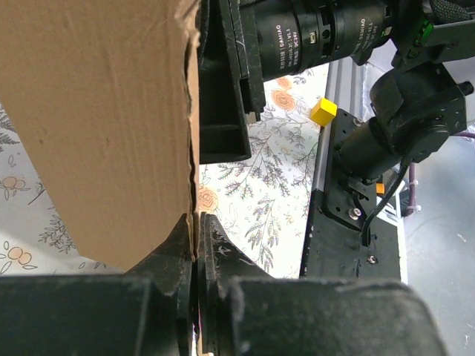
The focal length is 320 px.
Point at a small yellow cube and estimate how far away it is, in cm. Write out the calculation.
Pixel: (323, 114)
Opposite edges: (316, 123), (330, 101)
Size in pixels = √((330 − 316)² + (123 − 101)²) = 26 px
Real size ≈ 3.6 cm
Depth = focal length × real size ÷ size in pixels = 320 × 3.6 ÷ 26 = 44.3 cm
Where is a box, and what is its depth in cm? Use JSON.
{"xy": [89, 63], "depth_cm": 10.6}
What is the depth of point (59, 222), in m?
0.255
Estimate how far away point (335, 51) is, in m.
0.225
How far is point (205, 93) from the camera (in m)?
0.184
